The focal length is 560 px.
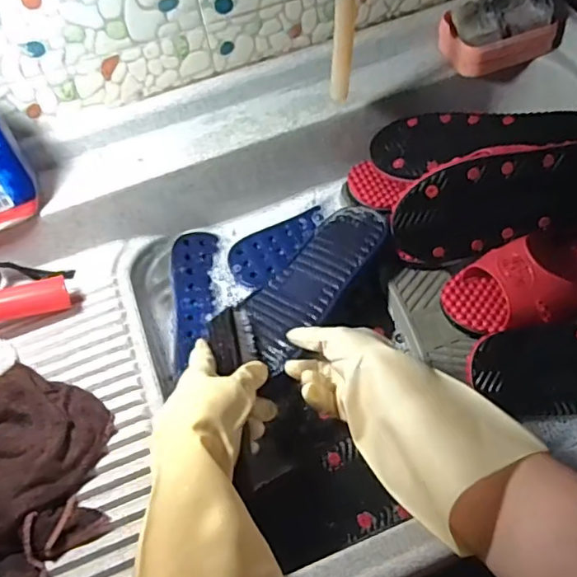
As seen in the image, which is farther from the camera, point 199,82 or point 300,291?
point 199,82

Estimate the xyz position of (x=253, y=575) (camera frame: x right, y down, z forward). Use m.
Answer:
(-0.023, 0.190, 0.345)

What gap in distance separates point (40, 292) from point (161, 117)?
235 millimetres

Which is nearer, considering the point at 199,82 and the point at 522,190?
the point at 522,190

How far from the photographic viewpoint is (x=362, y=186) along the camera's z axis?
2.221ft

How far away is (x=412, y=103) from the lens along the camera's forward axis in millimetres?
674

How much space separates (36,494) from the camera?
1.486ft

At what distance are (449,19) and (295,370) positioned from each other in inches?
17.69

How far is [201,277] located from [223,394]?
0.24 metres

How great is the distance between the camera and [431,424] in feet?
1.21

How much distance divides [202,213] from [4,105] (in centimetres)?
22.1

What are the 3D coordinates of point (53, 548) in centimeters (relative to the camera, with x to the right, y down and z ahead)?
(-18.8, 21.1, 43.6)

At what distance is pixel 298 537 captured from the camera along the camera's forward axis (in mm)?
519

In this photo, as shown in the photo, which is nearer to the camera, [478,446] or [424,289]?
[478,446]

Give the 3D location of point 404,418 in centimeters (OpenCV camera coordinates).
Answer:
(8.3, 9.4, 38.3)

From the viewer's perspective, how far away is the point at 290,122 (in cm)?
65.7

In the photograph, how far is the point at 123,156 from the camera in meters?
0.65

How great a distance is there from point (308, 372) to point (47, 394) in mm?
247

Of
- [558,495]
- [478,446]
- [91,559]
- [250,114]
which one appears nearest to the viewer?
[558,495]

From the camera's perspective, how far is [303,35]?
67.0cm

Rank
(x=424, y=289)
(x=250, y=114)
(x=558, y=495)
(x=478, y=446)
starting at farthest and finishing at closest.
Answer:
(x=250, y=114), (x=424, y=289), (x=478, y=446), (x=558, y=495)

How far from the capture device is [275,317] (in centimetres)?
57.9

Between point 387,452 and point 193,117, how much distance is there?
0.45 metres
